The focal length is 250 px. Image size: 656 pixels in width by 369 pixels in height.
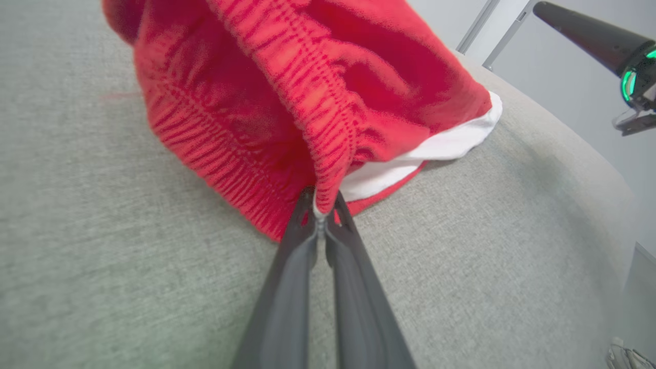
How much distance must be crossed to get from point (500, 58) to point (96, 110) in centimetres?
123.1

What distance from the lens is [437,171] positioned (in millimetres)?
172

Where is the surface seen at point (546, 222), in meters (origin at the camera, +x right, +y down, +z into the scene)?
(0.166, 0.034, 0.184)

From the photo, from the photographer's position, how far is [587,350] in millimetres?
126

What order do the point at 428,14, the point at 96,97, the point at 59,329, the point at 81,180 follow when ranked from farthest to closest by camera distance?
the point at 428,14, the point at 96,97, the point at 81,180, the point at 59,329

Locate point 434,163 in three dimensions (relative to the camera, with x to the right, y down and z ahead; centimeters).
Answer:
(7.6, -1.0, 17.7)

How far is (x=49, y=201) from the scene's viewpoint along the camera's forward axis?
86 millimetres

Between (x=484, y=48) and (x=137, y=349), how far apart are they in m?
1.307

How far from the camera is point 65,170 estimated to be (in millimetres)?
95

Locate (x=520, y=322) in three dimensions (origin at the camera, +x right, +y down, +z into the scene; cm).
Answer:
(9.9, 7.5, 12.4)

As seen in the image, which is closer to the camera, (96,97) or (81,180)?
(81,180)

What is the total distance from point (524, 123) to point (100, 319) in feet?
1.300

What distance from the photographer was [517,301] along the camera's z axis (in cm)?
13.2

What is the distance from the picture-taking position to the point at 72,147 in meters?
0.101

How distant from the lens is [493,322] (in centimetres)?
11.9

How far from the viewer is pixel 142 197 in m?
0.099

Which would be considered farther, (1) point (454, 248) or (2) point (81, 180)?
(1) point (454, 248)

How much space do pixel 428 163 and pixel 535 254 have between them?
0.091 metres

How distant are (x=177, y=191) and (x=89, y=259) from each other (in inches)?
1.43

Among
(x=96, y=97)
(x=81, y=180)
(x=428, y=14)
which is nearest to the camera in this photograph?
(x=81, y=180)

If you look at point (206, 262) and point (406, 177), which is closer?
point (206, 262)

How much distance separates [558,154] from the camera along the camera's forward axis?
0.908 feet

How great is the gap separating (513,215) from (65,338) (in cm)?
23.5
